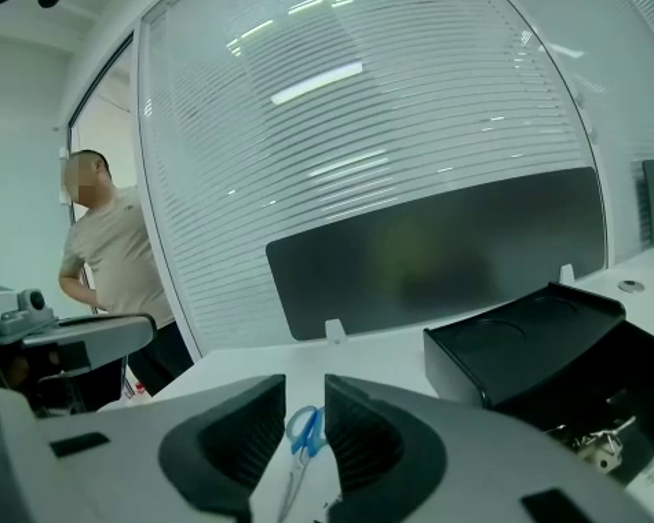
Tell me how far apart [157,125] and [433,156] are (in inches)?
31.99

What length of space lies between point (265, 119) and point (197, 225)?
33.3 centimetres

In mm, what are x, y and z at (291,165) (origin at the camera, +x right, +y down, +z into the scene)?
(-78, -220, 449)

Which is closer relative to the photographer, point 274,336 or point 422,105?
point 422,105

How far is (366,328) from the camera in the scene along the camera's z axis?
1.402 feet

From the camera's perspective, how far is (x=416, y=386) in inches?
10.10

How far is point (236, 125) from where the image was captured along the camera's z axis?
1.489ft

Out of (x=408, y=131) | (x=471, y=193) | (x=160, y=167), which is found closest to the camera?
(x=471, y=193)

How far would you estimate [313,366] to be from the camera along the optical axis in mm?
372

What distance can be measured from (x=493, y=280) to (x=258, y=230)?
0.526 m

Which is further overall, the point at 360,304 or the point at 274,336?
the point at 274,336

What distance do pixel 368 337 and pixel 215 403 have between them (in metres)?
0.405

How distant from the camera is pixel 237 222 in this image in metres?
0.488

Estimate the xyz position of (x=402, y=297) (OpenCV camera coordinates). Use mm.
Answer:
(152, 71, 403)

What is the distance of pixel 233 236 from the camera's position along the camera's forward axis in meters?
0.496

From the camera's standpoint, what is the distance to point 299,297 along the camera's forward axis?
0.443m

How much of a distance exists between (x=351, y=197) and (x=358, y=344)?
12.22 inches

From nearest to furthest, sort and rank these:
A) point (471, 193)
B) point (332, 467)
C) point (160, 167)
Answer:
point (332, 467)
point (471, 193)
point (160, 167)

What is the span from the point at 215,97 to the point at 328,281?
1.947ft

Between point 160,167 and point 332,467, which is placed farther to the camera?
point 160,167

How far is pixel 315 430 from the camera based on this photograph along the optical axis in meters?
0.213

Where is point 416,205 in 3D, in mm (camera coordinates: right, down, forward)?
(166, -104, 370)

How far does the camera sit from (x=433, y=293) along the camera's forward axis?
39.0 cm
